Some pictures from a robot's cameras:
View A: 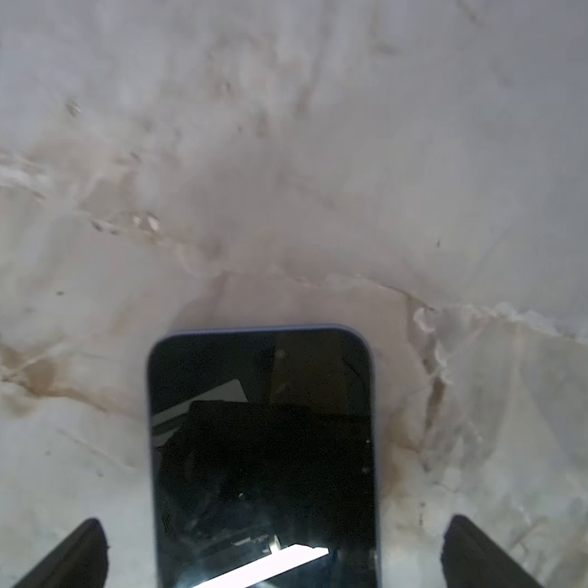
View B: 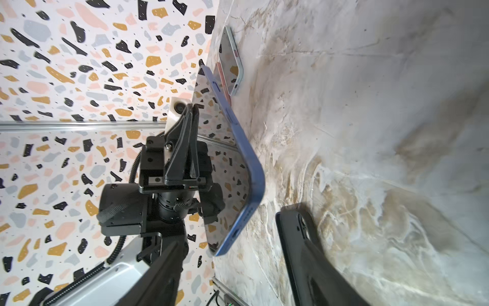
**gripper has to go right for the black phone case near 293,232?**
yes

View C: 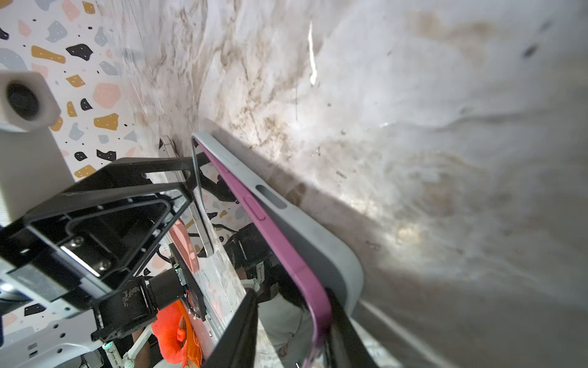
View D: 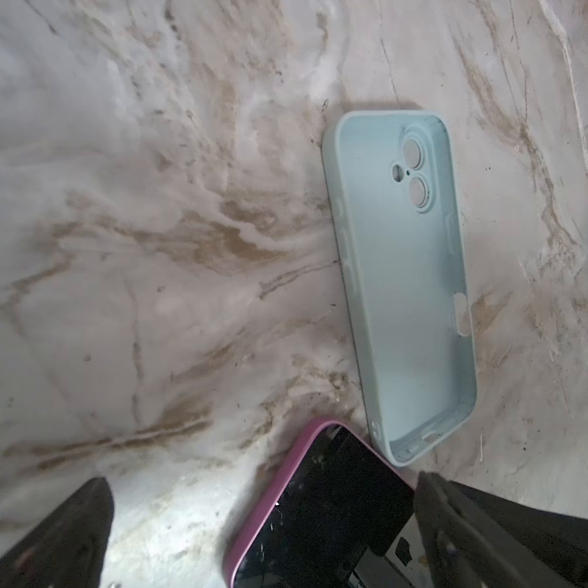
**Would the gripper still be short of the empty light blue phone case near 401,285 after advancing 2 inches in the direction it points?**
yes

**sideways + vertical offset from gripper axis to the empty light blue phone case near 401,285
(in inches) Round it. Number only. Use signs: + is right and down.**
(3, -1)

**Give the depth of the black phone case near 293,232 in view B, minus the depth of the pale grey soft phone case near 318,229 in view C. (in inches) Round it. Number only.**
6

